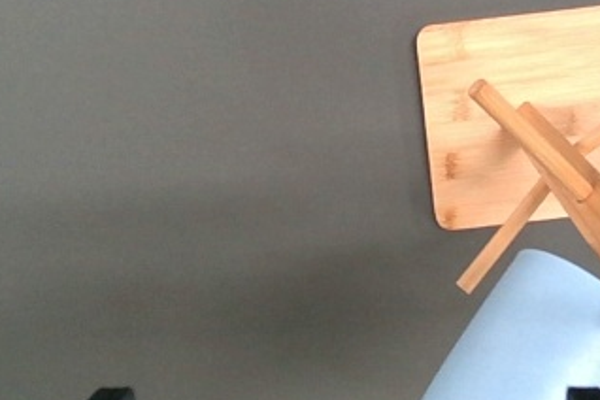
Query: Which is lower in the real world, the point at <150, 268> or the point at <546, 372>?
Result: the point at <150, 268>
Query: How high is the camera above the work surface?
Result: 559 millimetres
